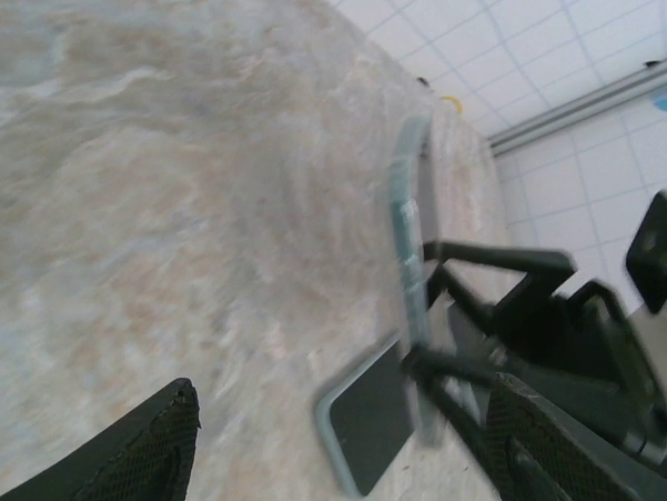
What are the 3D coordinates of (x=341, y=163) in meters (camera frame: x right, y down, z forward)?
(0.007, -0.080, 0.401)

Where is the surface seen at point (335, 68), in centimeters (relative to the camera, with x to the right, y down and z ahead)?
(0.2, -18.5, 44.0)

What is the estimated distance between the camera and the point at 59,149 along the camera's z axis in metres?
0.217

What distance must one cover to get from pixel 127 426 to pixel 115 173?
7.79 inches

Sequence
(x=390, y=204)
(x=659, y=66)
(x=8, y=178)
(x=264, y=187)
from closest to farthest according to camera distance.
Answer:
(x=390, y=204)
(x=8, y=178)
(x=264, y=187)
(x=659, y=66)

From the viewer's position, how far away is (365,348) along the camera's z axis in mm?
355

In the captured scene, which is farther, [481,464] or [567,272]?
[567,272]

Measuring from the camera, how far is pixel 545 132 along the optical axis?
753 millimetres

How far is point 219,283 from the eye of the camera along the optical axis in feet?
0.874

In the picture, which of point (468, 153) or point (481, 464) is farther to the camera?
point (468, 153)

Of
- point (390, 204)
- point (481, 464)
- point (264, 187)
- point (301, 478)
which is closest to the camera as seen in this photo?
point (390, 204)

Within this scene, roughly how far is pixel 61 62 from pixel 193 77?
0.084 metres

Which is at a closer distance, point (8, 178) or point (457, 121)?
point (8, 178)

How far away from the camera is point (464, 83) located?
25.82 inches

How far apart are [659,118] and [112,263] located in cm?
78.8

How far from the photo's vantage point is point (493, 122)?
0.765m

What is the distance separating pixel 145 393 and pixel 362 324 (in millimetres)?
185

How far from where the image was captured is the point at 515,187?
79.8 cm

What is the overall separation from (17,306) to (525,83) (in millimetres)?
710

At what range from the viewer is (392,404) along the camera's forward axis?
343 millimetres

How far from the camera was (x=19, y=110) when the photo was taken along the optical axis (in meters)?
0.208

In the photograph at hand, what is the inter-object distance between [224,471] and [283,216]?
0.172 metres

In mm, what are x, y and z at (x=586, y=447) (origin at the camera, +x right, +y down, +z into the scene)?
(37, 29, 62)
